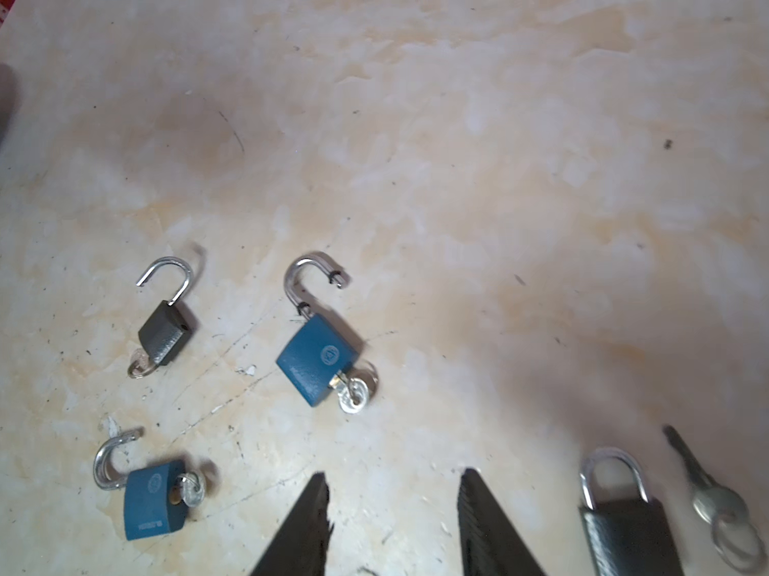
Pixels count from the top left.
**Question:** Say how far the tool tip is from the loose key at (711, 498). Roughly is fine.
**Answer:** 15 cm

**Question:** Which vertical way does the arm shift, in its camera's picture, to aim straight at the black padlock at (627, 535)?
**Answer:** down

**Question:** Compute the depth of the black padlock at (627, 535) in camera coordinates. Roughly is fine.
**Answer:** 14 cm

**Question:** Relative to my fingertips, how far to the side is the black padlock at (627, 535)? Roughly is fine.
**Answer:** right 10 cm

